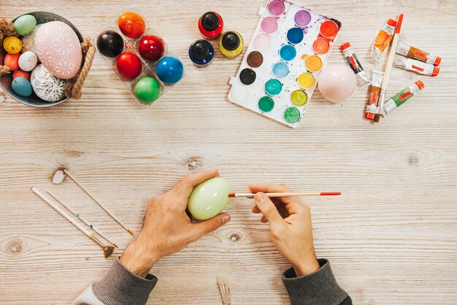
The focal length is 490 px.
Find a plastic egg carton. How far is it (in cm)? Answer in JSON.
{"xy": [144, 63], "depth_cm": 78.2}
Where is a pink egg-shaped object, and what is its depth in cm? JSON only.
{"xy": [58, 49], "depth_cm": 68.8}
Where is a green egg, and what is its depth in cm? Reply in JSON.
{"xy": [209, 198], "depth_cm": 74.9}
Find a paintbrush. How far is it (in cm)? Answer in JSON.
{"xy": [285, 194], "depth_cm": 76.4}
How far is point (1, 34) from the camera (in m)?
0.714
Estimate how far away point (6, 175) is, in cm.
82.7
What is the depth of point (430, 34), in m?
0.817
